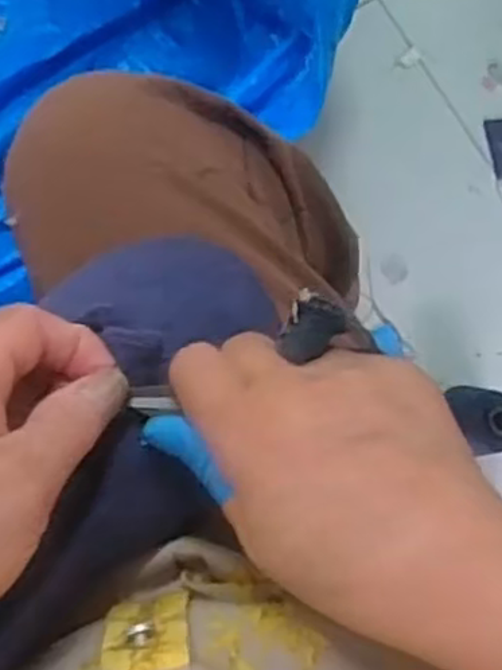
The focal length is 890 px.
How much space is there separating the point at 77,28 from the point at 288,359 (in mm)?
661

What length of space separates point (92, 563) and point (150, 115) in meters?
0.19

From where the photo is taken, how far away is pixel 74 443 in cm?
28.9

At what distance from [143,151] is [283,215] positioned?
0.338 feet

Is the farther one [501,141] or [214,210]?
[501,141]

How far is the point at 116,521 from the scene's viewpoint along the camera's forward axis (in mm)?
340

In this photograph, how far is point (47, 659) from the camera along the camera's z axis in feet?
1.10

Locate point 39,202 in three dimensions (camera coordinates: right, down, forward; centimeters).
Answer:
(-9.3, -5.9, 40.0)

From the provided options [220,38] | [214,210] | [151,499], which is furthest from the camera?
[220,38]

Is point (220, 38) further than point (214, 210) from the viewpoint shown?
Yes

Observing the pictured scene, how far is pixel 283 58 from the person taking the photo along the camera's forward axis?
0.74m

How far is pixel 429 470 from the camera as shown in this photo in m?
0.29

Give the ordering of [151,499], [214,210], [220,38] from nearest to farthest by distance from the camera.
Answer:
[151,499] → [214,210] → [220,38]

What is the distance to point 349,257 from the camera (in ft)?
1.89

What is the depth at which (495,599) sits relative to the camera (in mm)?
264

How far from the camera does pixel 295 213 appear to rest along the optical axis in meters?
0.48

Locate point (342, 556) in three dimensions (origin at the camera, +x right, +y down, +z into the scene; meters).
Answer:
(0.029, 0.069, 0.277)

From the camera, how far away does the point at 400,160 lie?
901 millimetres

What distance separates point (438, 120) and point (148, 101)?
57.1 centimetres

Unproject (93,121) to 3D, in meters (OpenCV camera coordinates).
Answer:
(-0.068, -0.093, 0.393)

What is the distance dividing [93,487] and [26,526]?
58 mm

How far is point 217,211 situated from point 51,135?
82 millimetres
